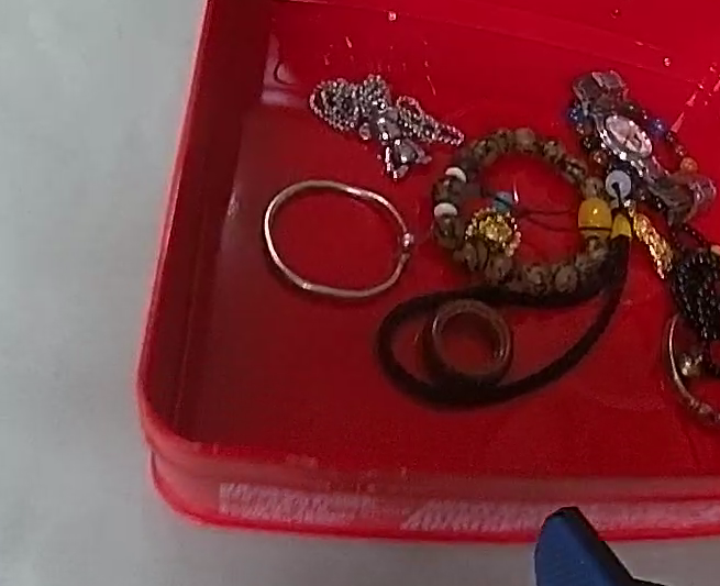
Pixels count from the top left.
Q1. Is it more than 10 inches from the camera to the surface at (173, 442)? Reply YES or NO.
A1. NO

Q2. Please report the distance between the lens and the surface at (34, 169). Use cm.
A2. 21.2

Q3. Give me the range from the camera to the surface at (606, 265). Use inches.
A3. 9.3

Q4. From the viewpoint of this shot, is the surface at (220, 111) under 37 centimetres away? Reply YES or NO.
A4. YES

